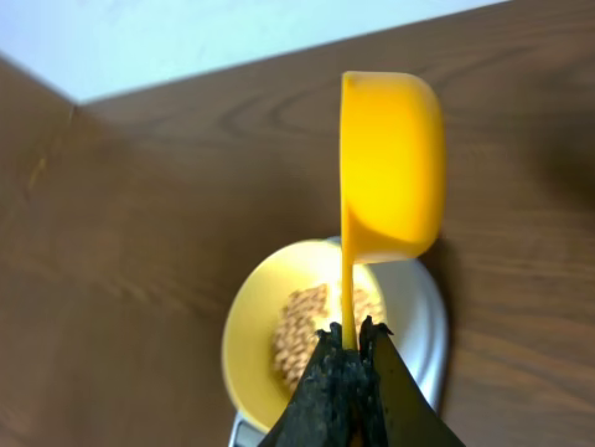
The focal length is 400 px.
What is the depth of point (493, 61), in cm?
36.5
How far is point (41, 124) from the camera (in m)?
0.802
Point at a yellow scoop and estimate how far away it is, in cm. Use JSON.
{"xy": [392, 123], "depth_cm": 10.2}
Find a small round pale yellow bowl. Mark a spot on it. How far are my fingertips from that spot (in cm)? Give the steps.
Where the fingertips would meet: pixel (342, 369), depth ≈ 9.5 cm
Small round pale yellow bowl: pixel (304, 266), depth ≈ 28.7 cm
Ahead = object depth - fingertip depth = 28.7 - 9.5 = 19.2 cm
Right of the fingertips ≈ -2.7 cm
Down from the fingertips ≈ -0.3 cm
Total distance = √(ahead² + right² + down²) = √(19.2² + (-2.7)² + (-0.3)²) = 19.4 cm
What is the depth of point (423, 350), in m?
0.257
